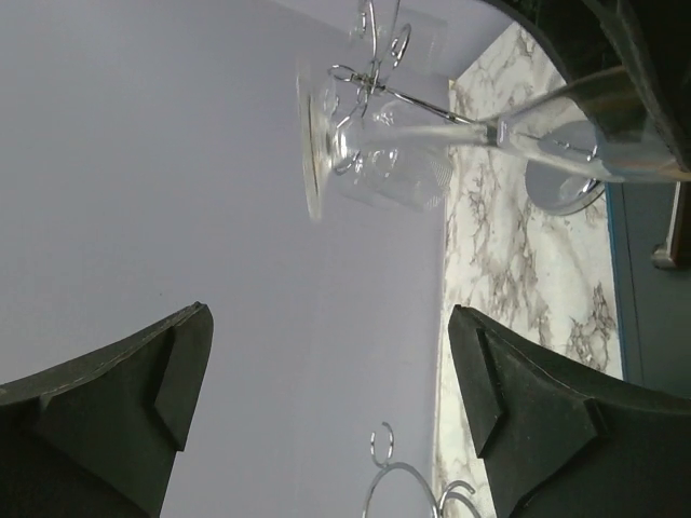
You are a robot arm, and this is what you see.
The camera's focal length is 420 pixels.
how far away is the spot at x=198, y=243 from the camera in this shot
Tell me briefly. Estimated at 68 cm.
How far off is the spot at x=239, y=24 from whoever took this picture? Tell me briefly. That's 82 cm.
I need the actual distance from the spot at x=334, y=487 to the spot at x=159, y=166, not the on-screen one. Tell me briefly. Close to 59 cm.
